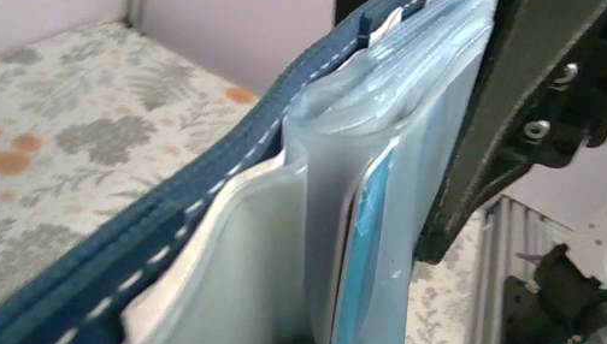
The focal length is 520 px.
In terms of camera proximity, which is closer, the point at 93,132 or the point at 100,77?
the point at 93,132

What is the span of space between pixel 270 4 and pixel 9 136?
0.447 metres

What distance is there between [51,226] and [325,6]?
525 millimetres

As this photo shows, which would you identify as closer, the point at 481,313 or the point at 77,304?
the point at 77,304

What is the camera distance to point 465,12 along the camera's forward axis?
4.56 inches

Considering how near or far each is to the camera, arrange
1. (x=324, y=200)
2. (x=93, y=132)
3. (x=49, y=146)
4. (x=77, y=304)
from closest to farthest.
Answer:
(x=77, y=304), (x=324, y=200), (x=49, y=146), (x=93, y=132)

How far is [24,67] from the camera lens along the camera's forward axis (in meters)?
0.715

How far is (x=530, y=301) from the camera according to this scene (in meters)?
0.666

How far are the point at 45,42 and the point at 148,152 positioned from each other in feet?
0.874

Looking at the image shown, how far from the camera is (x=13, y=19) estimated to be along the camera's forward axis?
2.362ft

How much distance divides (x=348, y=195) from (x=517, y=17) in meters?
0.083

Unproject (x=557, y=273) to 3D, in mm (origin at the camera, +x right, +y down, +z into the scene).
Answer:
(278, 111, 553)

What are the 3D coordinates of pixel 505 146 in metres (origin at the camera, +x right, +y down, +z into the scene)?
(0.063, -0.008, 0.160)

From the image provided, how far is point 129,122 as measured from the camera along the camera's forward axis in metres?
0.701

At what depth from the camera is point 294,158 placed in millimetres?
80

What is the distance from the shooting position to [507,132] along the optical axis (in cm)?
12.6

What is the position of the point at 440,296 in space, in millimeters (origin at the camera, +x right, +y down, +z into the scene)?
(172, 157, 642)

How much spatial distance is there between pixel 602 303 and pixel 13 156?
65.3 cm

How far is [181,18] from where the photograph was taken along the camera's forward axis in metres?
0.930

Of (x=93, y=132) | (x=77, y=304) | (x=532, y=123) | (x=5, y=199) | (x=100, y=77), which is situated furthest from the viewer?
(x=100, y=77)

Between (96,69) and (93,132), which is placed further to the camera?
(96,69)

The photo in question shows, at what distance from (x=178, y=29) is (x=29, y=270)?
1.878ft

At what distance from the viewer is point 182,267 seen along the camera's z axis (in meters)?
0.063
